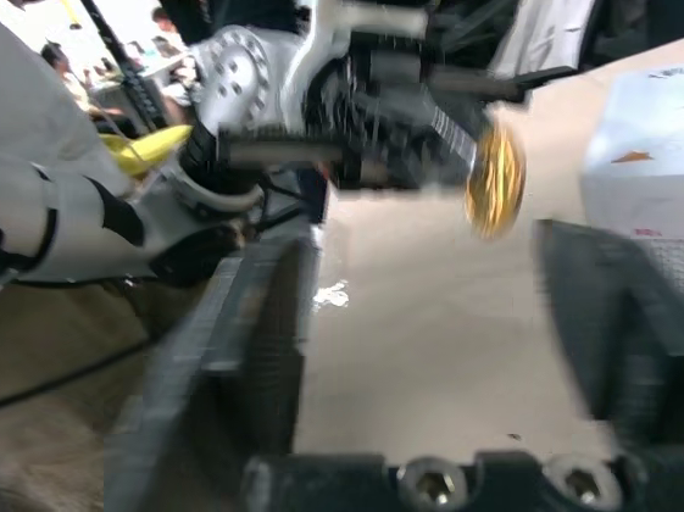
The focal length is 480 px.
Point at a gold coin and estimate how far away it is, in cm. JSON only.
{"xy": [496, 182], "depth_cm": 10.7}
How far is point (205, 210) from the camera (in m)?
0.337
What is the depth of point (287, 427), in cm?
7.8
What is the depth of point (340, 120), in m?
0.172
